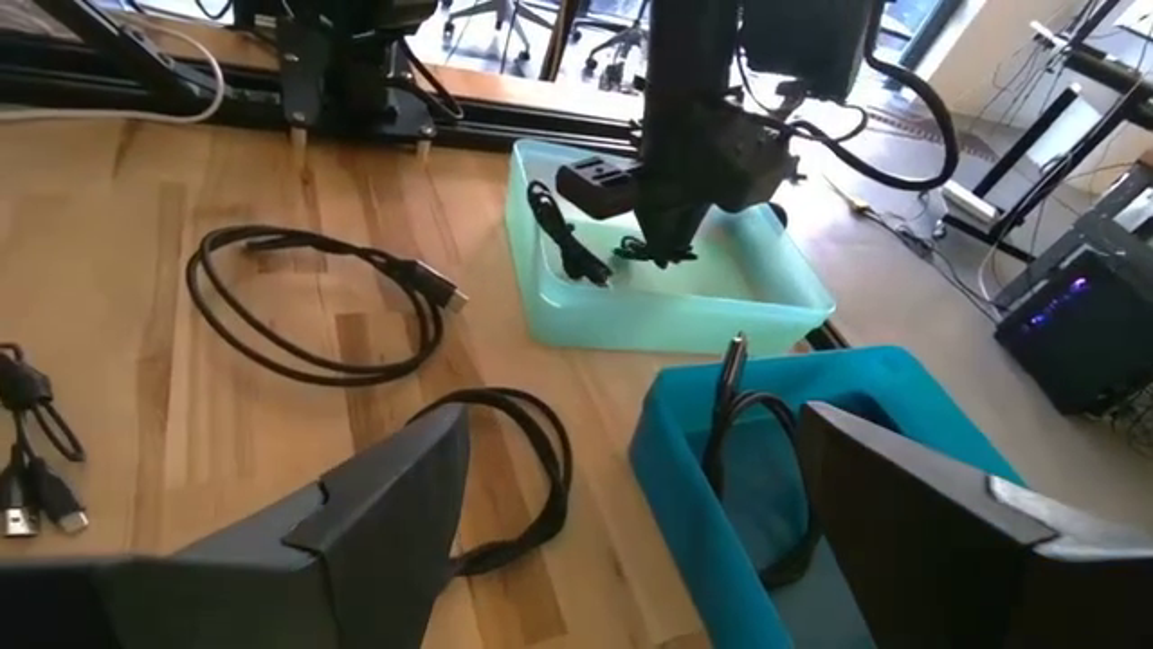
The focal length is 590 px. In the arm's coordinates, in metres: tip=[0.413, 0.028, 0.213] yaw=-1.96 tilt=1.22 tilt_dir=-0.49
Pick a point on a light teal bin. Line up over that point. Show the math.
Light teal bin: pixel (586, 321)
Spot straight below the gripper: below the picture
Gap right in the picture ≈ 0.038 m
Gap up in the picture ≈ 0.244 m
Picture right, in the arm's axes = (cos(yaw), sin(yaw)) = (cos(-1.96), sin(-1.96)) = (-0.379, -0.925)
Picture up, in the arm's axes = (-sin(yaw), cos(yaw)) = (0.925, -0.379)
Move = gap right × picture right + gap up × picture up = 0.038 × (-0.379, -0.925) + 0.244 × (0.925, -0.379) = (0.211, -0.128) m
Goal = tip + move = (0.413, 0.028) + (0.211, -0.128) = (0.624, -0.100) m
Length of the move = √(0.211² + (-0.128)²) = 0.247 m
Lined up before moving (within 0.02 m)? 0.247 ≥ 0.02, so no
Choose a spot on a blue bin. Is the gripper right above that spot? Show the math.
Blue bin: pixel (871, 379)
Spot straight below the gripper: below the picture
Gap right in the picture ≈ 0.285 m
Gap up in the picture ≈ 0.262 m
Picture right, in the arm's axes = (cos(yaw), sin(yaw)) = (cos(-1.96), sin(-1.96)) = (-0.379, -0.925)
Picture up, in the arm's axes = (-sin(yaw), cos(yaw)) = (0.925, -0.379)
Move = gap right × picture right + gap up × picture up = 0.285 × (-0.379, -0.925) + 0.262 × (0.925, -0.379) = (0.134, -0.363) m
Goal = tip + move = (0.413, 0.028) + (0.134, -0.363) = (0.547, -0.335) m
Length of the move = √(0.134² + (-0.363)²) = 0.387 m
Lined up (within 0.02 m)? 0.387 ≥ 0.02, so no
